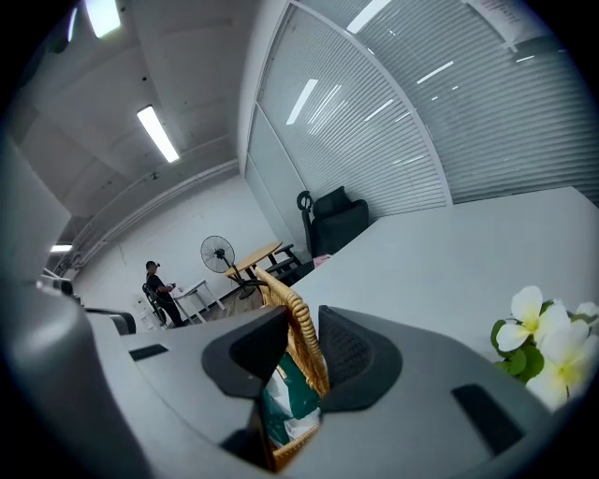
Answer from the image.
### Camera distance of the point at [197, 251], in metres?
Around 2.676 m.

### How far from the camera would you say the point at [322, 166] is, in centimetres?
I'd estimate 102.9 cm.

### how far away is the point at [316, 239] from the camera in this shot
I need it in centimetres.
Looks like 115.4 cm.

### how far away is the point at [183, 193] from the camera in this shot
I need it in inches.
The point at [183, 193] sits about 103.5 in away.

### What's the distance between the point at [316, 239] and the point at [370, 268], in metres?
~0.740 m

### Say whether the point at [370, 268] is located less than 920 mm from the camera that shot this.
yes

